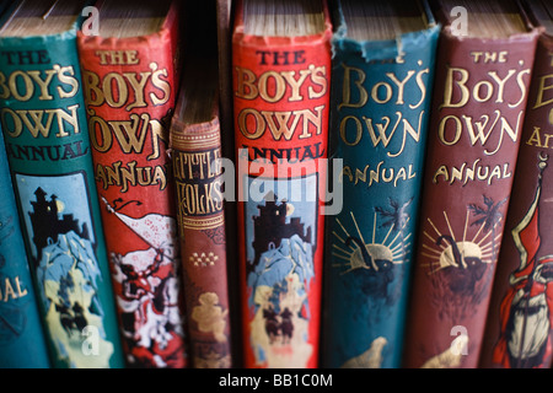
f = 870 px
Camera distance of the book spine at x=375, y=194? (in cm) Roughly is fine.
around 60 centimeters
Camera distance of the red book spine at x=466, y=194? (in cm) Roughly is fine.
around 60 centimeters
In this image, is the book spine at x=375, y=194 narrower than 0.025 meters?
no
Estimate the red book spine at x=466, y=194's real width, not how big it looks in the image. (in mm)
around 58 millimeters
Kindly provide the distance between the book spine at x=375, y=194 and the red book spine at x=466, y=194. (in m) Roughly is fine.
around 0.06 meters
